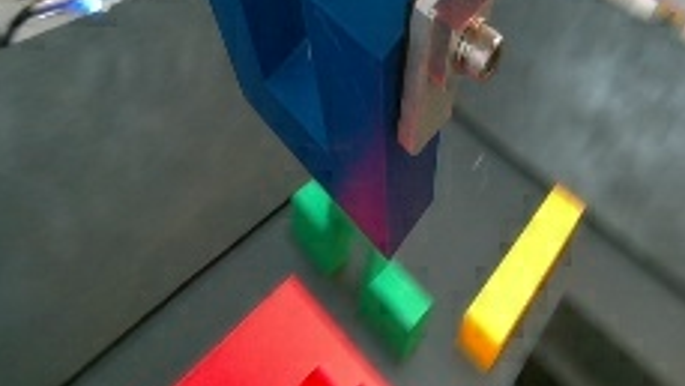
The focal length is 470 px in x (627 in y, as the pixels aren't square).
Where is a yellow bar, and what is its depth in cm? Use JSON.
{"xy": [495, 312], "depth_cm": 44.2}
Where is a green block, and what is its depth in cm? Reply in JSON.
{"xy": [321, 231], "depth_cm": 46.1}
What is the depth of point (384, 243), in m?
0.191
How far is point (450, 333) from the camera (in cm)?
46.8
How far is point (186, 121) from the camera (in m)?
0.464
